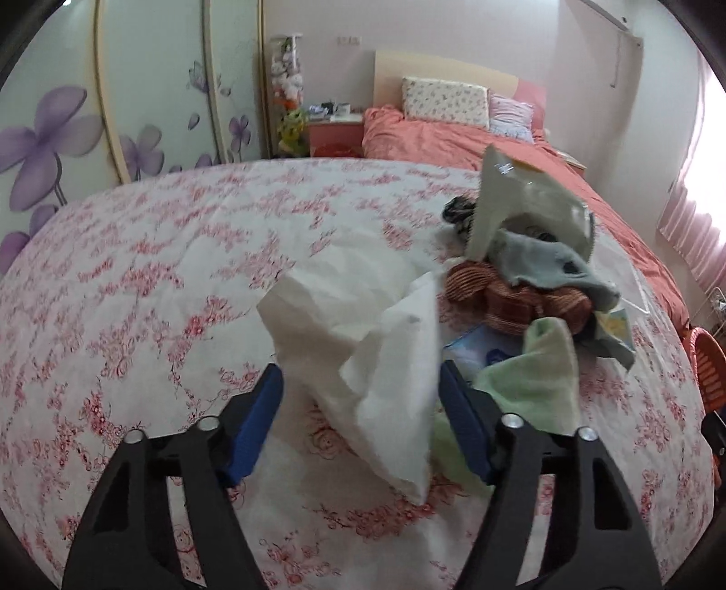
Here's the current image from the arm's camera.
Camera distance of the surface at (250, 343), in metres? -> 0.164 metres or so.
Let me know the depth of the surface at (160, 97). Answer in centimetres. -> It's about 74.2 centimetres away.
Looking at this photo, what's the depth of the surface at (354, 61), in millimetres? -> It's 1626 millimetres away.
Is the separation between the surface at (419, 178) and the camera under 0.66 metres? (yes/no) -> yes
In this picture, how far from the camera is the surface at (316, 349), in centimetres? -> About 12.1 centimetres from the camera.
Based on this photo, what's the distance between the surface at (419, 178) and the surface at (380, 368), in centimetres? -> Roughly 31.6 centimetres.
